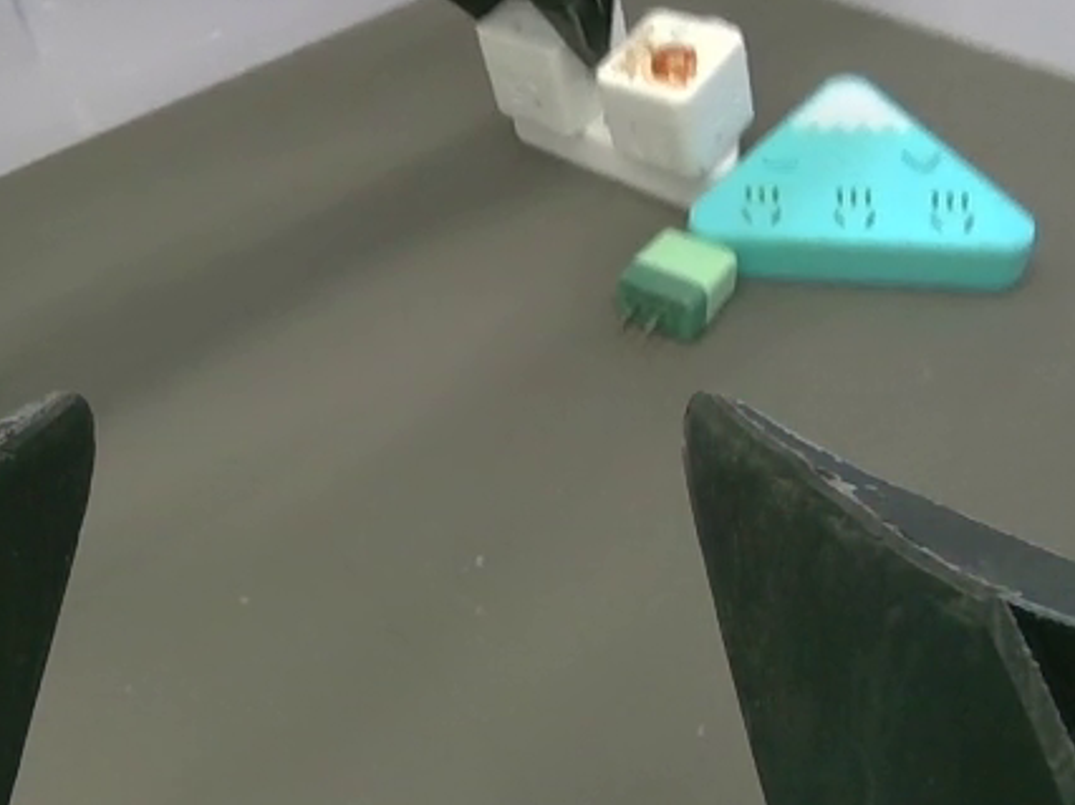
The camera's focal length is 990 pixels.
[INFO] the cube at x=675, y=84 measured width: 3.3 inches.
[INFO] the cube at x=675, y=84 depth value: 18.9 inches.
